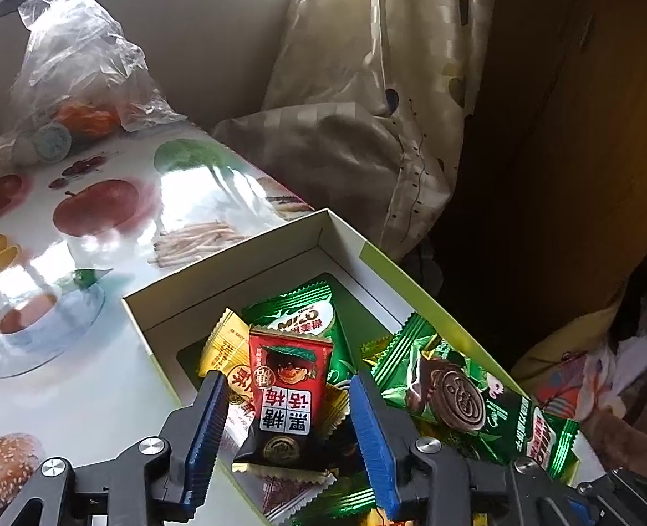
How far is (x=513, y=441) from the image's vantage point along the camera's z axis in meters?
0.13

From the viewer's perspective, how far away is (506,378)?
0.17 m

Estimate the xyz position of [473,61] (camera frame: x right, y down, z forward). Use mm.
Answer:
(253, -334, 454)

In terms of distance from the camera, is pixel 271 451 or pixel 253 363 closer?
pixel 271 451

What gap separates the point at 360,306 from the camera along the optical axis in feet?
0.73

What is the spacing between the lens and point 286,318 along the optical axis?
191mm

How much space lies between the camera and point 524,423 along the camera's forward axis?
0.14m

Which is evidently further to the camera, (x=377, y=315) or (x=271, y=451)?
(x=377, y=315)

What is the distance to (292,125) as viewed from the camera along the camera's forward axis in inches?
20.31

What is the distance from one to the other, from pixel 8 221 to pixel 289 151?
0.41 metres

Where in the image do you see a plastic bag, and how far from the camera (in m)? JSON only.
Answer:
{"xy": [77, 67], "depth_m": 0.235}

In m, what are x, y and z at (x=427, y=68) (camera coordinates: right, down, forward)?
(0.172, -0.313, 0.468)

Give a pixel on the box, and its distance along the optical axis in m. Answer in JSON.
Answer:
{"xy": [228, 260], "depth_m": 0.192}

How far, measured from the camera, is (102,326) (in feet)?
0.57

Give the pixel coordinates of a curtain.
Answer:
(376, 88)

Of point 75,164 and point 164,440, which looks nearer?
point 164,440

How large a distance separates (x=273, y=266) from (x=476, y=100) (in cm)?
50.8

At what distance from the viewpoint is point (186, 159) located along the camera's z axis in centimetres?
31.4

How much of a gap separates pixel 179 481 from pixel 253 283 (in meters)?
0.16

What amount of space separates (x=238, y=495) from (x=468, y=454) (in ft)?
0.36
